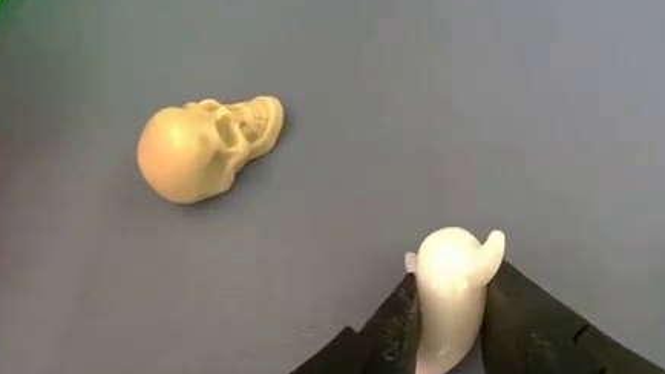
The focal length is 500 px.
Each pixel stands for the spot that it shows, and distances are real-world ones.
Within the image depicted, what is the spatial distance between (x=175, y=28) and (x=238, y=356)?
0.10 meters

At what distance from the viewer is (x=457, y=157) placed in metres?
0.12

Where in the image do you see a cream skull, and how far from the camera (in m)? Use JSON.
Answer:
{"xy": [206, 149], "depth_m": 0.112}

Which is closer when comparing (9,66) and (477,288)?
(477,288)

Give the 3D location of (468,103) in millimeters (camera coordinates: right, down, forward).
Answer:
(36, -22, 128)

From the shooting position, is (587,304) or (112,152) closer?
(587,304)

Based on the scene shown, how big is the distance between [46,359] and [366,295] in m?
0.08

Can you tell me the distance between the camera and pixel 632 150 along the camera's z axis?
0.386 ft

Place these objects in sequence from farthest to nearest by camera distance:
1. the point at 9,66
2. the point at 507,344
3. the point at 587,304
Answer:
the point at 9,66, the point at 587,304, the point at 507,344

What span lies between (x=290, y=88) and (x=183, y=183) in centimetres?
4.1

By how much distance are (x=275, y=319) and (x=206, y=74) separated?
0.07 meters

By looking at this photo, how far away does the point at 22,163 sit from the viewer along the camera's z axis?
0.462 ft

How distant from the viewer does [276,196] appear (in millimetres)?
127

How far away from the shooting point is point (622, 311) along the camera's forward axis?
105 millimetres

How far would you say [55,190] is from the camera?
137 millimetres

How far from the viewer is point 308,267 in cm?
12.0

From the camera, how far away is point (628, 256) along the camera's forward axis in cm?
10.9

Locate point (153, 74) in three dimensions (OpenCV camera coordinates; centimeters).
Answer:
(-5.0, -3.1, 14.5)
